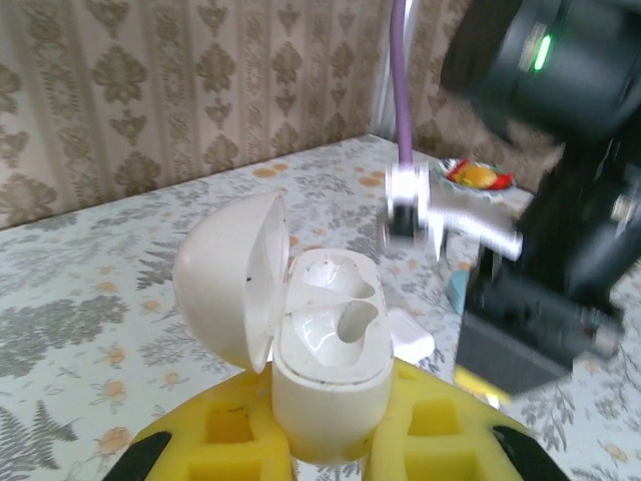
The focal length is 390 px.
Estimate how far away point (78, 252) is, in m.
0.440
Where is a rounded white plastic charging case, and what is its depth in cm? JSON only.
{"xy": [318, 311], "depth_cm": 7.1}
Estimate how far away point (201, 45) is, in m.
0.556
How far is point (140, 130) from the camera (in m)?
0.545
